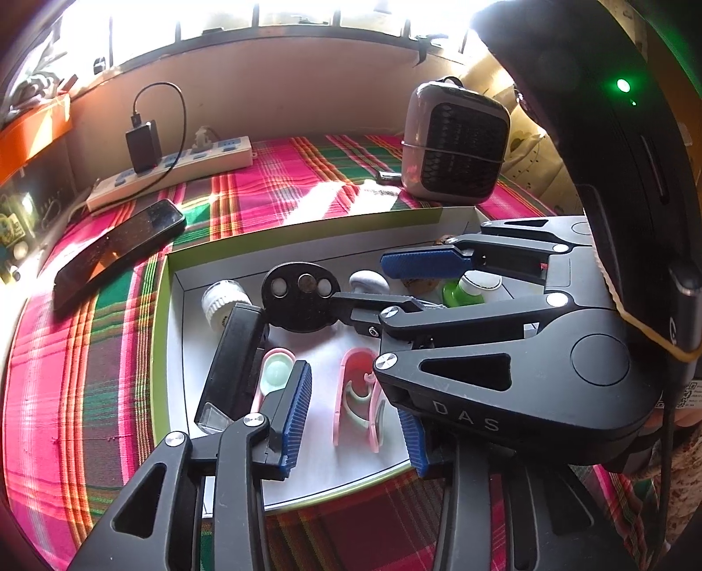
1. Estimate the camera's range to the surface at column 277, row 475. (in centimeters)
6.4 cm.
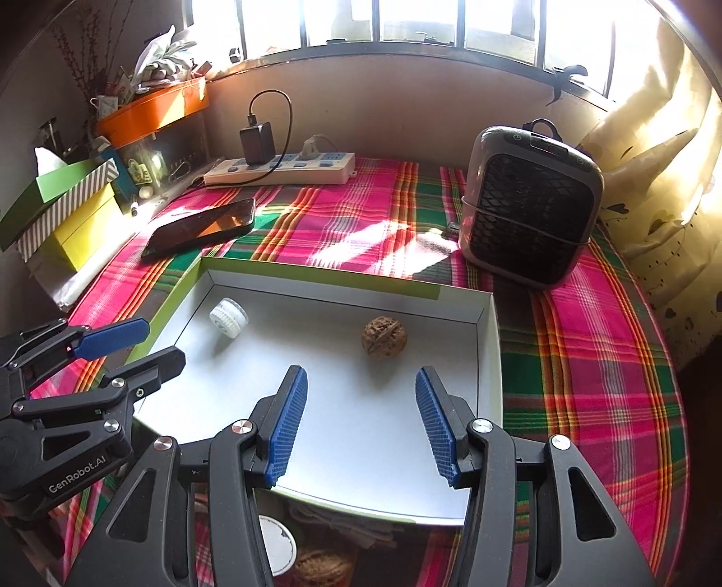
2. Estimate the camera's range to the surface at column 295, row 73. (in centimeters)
37.7 cm.
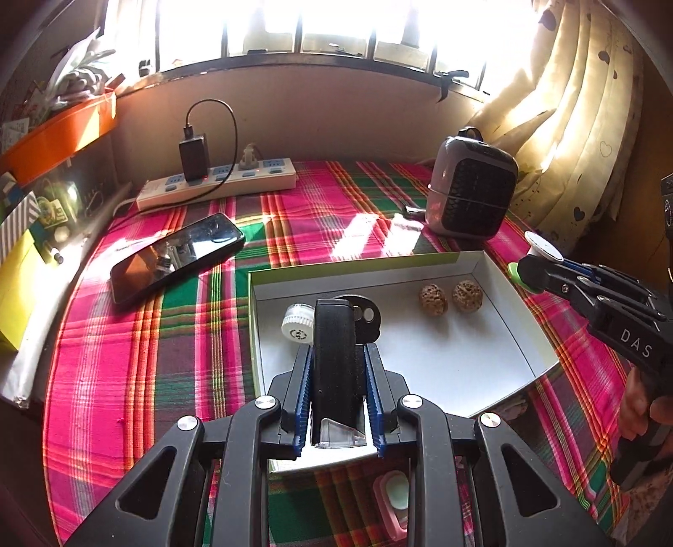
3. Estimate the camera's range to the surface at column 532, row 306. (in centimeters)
25.0 cm.
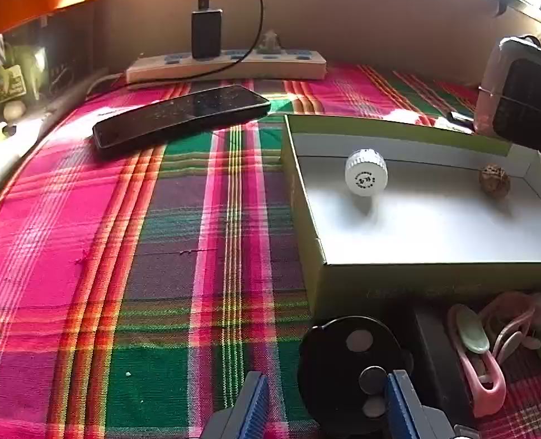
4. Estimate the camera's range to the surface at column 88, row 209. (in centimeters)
21.1 cm.
